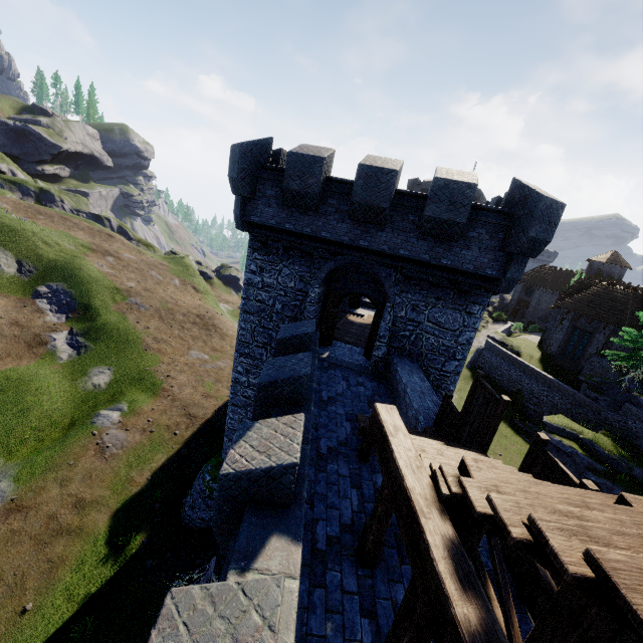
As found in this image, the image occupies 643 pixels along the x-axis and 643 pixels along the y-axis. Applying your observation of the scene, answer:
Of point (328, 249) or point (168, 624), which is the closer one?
point (168, 624)

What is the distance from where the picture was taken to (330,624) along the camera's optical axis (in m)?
4.87

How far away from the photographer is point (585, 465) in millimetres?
22938

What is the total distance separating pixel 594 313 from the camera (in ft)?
103

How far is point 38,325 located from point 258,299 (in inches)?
1063

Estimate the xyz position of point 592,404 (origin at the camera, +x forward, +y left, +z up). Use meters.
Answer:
(26.98, -22.73, -6.96)

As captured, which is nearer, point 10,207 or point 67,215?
point 10,207

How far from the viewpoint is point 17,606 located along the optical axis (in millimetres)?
12758

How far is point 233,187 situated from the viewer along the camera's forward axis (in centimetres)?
1278

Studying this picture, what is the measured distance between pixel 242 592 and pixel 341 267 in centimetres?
1193

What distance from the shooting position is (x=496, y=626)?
193cm

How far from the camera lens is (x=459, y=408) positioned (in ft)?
104

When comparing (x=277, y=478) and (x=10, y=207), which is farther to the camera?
(x=10, y=207)

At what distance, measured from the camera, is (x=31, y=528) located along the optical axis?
15336mm

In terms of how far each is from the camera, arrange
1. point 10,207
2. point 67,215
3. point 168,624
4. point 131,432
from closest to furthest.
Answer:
point 168,624, point 131,432, point 10,207, point 67,215

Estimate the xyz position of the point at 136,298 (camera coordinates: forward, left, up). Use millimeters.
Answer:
(35062, 20216, 2465)

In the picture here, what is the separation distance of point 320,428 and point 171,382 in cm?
2112

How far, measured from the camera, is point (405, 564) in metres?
6.02

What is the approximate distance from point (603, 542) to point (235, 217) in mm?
13757

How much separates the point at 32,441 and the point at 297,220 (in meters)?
22.4

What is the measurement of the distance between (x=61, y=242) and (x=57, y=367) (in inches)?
778

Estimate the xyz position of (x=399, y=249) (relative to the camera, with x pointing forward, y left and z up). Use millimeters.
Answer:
(11578, -2804, 2587)

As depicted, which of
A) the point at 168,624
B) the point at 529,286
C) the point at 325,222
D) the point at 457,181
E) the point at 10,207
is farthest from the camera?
the point at 529,286
